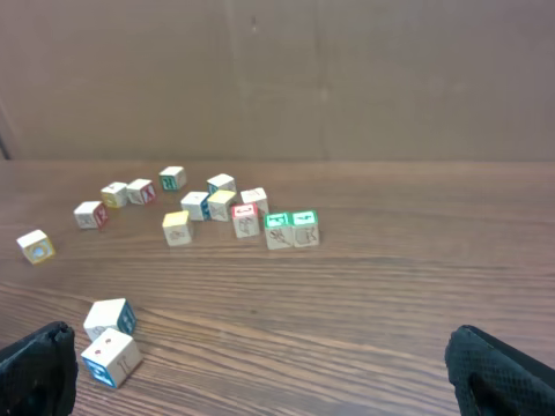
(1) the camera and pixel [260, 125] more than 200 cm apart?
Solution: no
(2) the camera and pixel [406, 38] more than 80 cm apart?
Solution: no
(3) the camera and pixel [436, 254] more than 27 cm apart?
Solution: yes
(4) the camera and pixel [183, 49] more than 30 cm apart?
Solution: yes
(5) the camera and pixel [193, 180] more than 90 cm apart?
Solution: no
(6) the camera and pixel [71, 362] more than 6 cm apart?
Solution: yes
